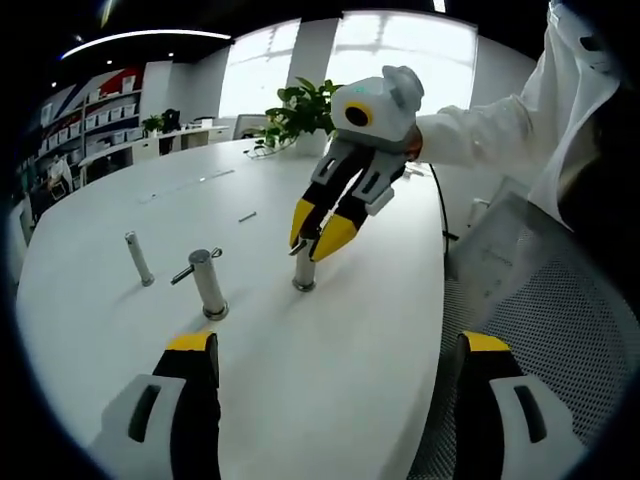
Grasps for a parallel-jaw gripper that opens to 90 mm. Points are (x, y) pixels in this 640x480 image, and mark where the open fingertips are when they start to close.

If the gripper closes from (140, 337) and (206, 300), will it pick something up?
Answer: No

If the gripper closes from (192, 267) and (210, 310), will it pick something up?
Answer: Yes

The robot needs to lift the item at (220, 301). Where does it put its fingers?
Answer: [[169, 304], [235, 270]]

